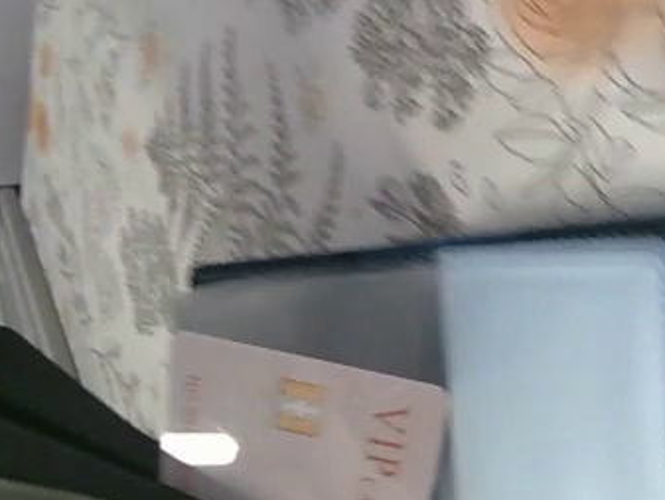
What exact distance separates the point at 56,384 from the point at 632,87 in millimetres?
133

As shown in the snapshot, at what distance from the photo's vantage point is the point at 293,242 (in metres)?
0.231

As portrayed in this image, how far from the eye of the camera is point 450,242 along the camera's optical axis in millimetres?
169

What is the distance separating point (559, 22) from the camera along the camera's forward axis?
0.458ft

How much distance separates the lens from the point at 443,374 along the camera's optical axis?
0.150 m

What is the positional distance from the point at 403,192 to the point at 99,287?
0.836 ft

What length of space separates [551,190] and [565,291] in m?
0.029

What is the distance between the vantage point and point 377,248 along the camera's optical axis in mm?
183

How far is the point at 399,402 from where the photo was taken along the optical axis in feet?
0.509

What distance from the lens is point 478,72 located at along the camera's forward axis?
15.9 cm

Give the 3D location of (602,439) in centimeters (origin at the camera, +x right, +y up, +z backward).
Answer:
(3.8, -2.7, -11.6)

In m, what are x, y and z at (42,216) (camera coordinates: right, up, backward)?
(-0.162, 0.019, -0.500)

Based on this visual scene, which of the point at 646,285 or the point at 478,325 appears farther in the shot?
the point at 478,325

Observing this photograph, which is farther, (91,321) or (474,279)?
(91,321)

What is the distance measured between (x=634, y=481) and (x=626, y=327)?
2.1cm

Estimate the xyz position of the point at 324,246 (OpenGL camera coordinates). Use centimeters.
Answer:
(-0.1, 0.1, -21.7)

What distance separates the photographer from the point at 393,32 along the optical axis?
0.600 ft

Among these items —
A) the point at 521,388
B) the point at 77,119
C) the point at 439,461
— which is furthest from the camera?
the point at 77,119

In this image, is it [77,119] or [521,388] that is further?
[77,119]

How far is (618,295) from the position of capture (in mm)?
112

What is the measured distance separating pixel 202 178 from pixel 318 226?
0.077 metres

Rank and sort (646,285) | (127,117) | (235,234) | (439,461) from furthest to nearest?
(127,117)
(235,234)
(439,461)
(646,285)

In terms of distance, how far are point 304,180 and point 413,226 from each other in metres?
0.049
